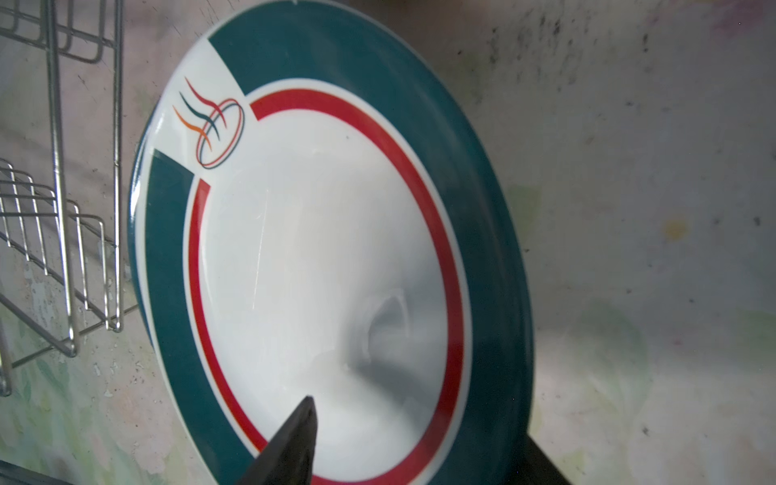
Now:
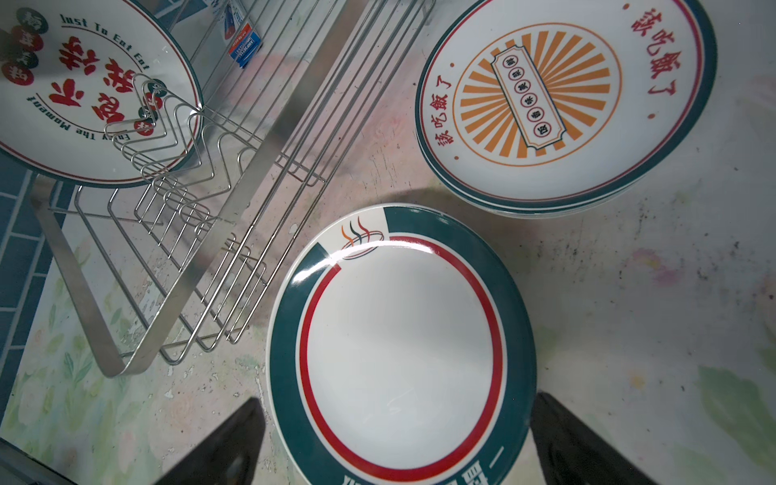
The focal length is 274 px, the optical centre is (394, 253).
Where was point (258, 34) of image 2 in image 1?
out of view
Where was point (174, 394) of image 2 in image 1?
[112, 392]
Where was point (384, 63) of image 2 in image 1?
out of view
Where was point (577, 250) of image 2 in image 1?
[561, 22]
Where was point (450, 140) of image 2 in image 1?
out of view
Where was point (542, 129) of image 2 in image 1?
out of view
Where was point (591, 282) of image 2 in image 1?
[591, 77]
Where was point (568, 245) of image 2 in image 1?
[544, 18]
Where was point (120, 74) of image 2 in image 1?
out of view
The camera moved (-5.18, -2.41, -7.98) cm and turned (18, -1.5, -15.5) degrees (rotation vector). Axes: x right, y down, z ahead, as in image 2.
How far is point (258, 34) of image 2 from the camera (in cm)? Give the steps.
Match in image 1: out of view, so can't triangulate
Depth by eye ≈ 39.3 cm
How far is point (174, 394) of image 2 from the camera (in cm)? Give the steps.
Match in image 1: (112, 392)
Lens distortion: small, but non-square pixels can throw off triangulation
Depth by eye ≈ 31.7 cm
